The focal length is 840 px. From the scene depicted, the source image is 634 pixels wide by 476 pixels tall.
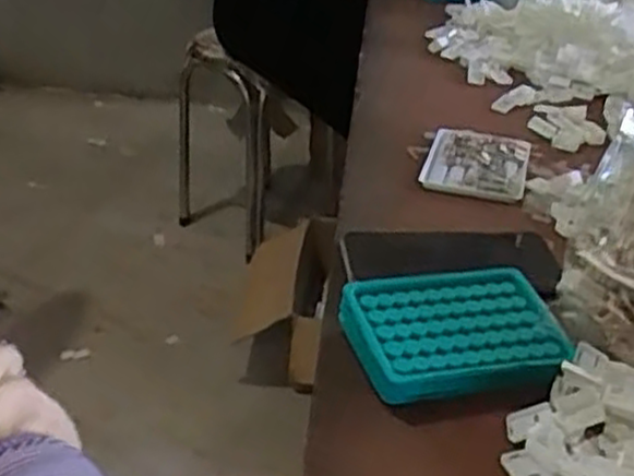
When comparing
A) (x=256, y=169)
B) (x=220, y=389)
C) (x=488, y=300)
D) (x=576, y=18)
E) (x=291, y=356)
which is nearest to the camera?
(x=488, y=300)

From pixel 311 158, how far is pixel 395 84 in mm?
1526

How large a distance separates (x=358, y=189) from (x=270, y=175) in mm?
1690

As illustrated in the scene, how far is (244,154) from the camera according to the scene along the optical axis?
2236mm

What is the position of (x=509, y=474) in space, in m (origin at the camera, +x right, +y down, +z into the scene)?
(0.106, 0.131, 0.463)

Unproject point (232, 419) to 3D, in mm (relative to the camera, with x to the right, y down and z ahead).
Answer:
(-171, 370, 1696)

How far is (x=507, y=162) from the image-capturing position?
828mm

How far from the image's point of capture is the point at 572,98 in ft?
3.243

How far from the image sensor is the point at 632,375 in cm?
49.8

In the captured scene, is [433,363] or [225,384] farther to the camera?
[225,384]

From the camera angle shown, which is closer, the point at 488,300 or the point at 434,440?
the point at 434,440

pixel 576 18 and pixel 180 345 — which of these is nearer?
pixel 576 18

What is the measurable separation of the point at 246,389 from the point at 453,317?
1.191 m

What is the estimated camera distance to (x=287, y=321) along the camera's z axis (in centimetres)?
163.4

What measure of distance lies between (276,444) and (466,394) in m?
1.144

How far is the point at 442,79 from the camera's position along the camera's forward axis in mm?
1092

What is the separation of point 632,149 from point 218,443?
1312 millimetres

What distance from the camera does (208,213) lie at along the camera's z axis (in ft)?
7.544

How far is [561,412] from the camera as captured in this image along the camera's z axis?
0.490 metres

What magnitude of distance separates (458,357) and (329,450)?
0.352 ft

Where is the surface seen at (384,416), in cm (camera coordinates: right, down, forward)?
(4.1, 10.8, 50.6)

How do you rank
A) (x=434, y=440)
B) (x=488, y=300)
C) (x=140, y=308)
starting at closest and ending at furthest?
(x=434, y=440)
(x=488, y=300)
(x=140, y=308)

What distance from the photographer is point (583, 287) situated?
1.769ft
